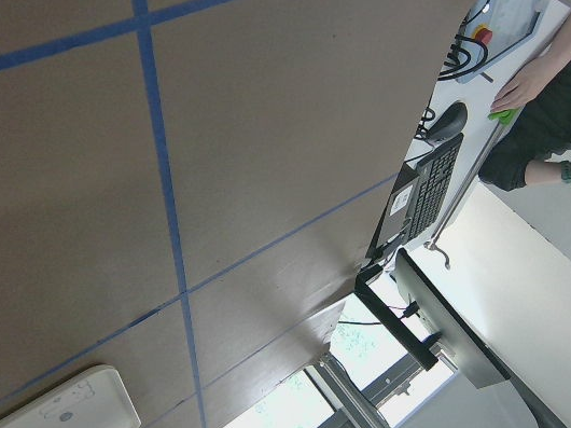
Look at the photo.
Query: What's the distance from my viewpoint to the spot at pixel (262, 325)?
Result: Close to 36.0 inches.
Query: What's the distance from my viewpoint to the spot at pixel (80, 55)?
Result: Close to 12.9 inches.
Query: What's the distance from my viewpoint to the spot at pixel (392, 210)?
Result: Close to 41.5 inches.
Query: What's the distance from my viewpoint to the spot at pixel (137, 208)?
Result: Close to 18.5 inches.
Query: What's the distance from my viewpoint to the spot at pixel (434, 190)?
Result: Close to 51.2 inches.
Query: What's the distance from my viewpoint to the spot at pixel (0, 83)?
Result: Close to 12.1 inches.
